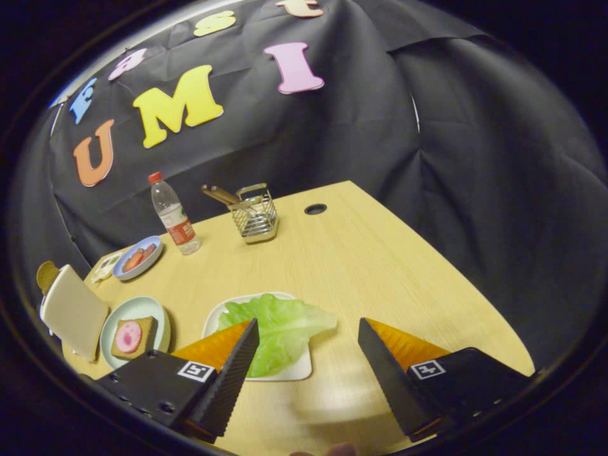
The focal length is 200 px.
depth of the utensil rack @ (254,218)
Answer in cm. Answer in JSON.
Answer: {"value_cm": 41.6}
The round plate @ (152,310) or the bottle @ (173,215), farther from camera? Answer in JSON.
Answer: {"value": "bottle"}
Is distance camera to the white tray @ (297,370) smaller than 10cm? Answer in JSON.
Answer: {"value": false}
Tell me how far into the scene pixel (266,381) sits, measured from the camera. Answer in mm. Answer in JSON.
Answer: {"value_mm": 149}
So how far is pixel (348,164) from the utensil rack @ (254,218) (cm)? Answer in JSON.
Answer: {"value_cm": 50.6}
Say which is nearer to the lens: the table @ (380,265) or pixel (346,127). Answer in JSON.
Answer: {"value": "table @ (380,265)"}
